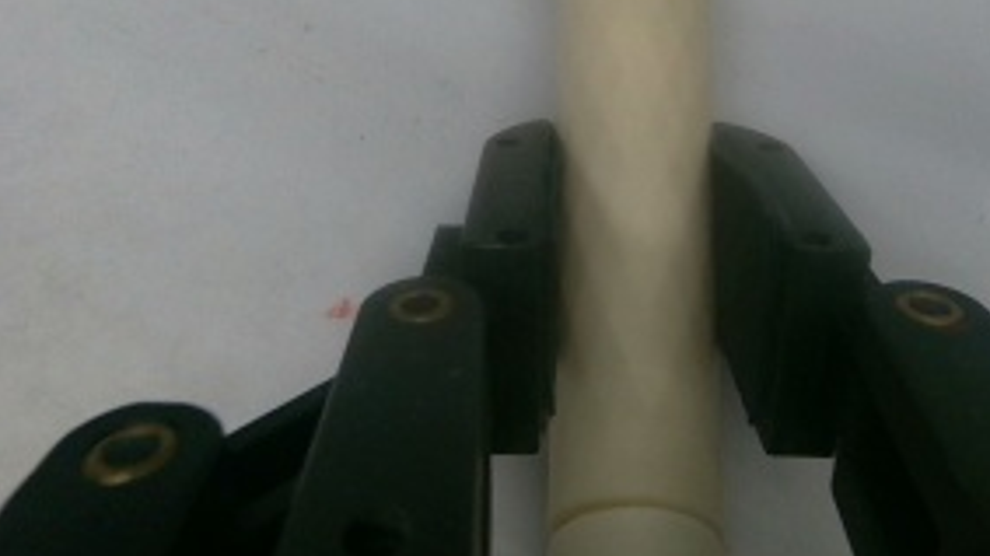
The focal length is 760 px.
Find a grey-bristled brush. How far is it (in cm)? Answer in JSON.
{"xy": [631, 64], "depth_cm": 9.2}
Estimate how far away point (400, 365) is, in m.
0.063
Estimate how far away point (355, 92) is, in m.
0.118
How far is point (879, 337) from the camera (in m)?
0.067
